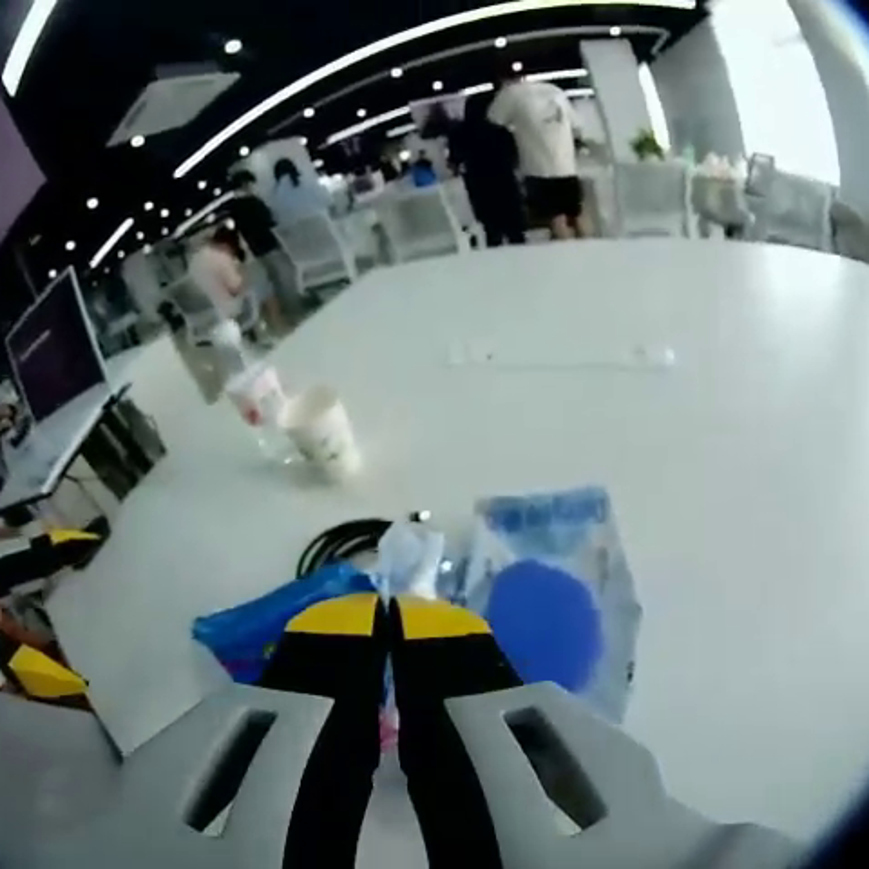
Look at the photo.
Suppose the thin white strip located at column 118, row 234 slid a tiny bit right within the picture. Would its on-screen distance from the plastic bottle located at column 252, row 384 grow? No
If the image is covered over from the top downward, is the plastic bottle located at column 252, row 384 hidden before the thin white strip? No
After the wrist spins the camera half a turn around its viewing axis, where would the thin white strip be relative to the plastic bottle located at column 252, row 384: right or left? Right
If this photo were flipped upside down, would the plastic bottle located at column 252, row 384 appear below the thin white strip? No
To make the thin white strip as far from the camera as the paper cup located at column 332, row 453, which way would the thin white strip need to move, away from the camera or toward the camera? Toward the camera
